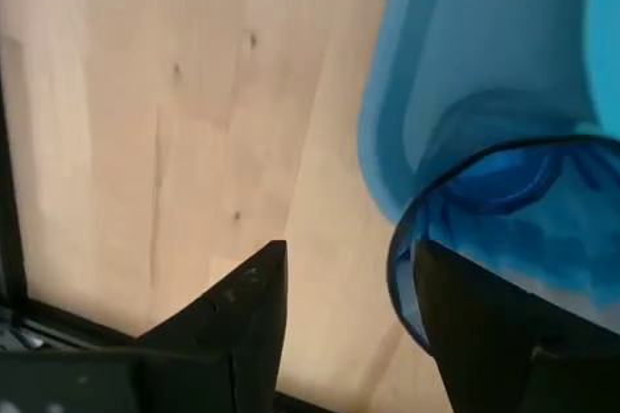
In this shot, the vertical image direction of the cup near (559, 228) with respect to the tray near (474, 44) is down.
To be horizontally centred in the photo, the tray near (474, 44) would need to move left.
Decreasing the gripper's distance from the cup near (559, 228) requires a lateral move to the right.
